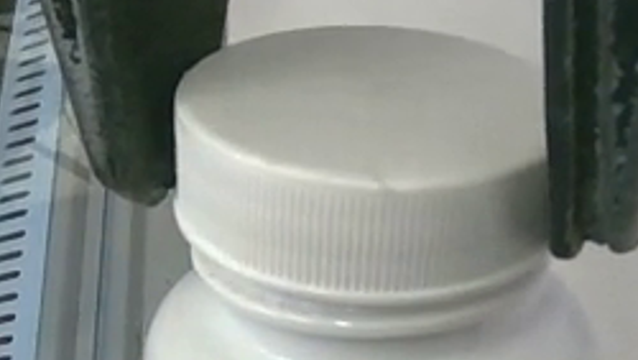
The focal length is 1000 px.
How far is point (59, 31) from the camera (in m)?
0.089
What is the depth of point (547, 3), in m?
0.075
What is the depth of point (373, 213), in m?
0.083
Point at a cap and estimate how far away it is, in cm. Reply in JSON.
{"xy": [363, 167], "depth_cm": 8.4}
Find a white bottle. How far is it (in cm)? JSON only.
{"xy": [373, 358], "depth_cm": 9.1}
